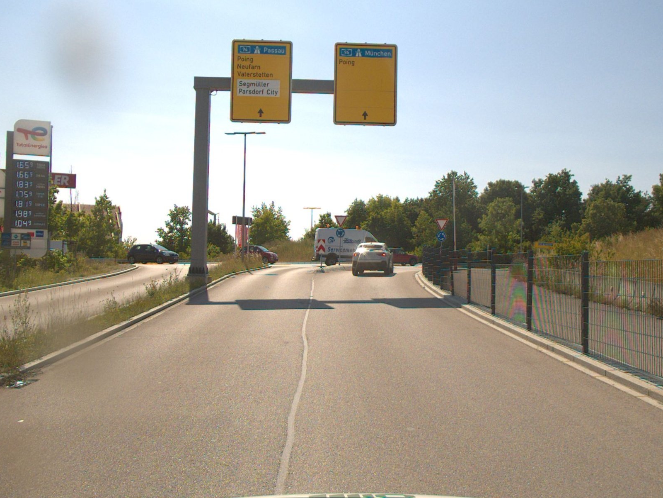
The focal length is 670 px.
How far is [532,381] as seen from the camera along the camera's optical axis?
25.3 ft

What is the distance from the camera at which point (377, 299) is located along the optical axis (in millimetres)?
18934

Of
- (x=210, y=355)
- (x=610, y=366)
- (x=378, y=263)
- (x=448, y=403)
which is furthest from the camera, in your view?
(x=378, y=263)

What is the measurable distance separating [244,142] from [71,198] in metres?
10.8

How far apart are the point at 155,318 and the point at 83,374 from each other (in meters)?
6.48

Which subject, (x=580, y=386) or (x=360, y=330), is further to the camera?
(x=360, y=330)

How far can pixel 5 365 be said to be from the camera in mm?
8440

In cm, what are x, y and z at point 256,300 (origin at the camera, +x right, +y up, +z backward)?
(-212, -138, -1900)

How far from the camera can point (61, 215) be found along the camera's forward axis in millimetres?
33821

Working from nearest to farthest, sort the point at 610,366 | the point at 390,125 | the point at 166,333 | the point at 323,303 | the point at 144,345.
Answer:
the point at 610,366 → the point at 144,345 → the point at 166,333 → the point at 323,303 → the point at 390,125

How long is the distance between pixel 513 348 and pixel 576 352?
103 centimetres

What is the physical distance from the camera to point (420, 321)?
13.6 metres

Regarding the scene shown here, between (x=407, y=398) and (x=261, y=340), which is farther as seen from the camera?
(x=261, y=340)

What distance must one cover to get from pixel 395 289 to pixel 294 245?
1882 inches

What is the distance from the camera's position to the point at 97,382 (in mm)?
7912

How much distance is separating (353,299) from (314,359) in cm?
962

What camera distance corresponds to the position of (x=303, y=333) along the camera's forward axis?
1188 centimetres

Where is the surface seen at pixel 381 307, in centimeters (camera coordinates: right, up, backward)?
(122, -137, -1640)

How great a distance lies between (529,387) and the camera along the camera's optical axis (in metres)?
7.38

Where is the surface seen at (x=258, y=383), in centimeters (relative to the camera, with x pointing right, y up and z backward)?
(-83, -146, -761)

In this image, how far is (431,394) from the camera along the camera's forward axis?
7076 millimetres

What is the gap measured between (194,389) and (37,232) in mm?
22422

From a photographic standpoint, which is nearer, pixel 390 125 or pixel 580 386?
pixel 580 386
